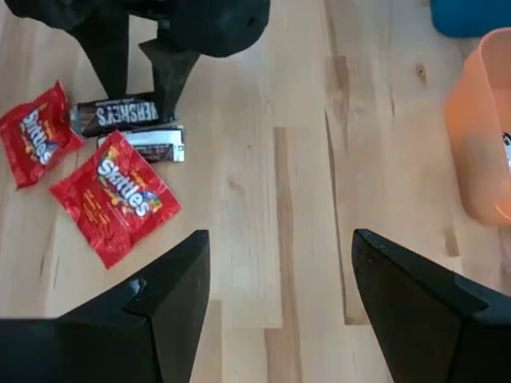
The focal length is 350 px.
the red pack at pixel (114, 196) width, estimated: 7.3 centimetres
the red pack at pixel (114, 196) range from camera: 26.9 centimetres
